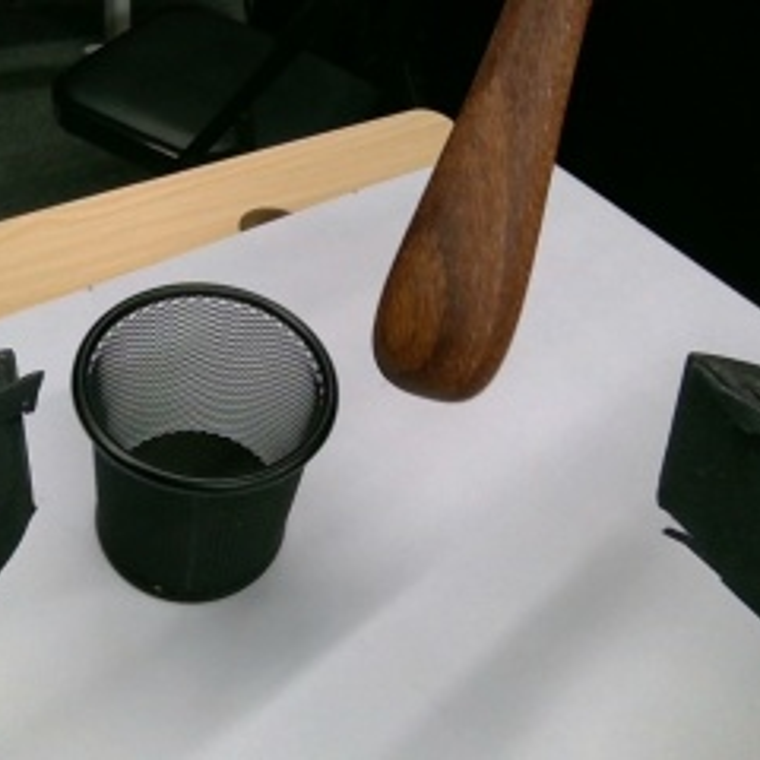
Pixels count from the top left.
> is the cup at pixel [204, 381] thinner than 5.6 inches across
yes
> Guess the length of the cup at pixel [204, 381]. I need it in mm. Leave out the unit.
126
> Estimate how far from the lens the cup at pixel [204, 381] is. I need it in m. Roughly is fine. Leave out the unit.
0.30
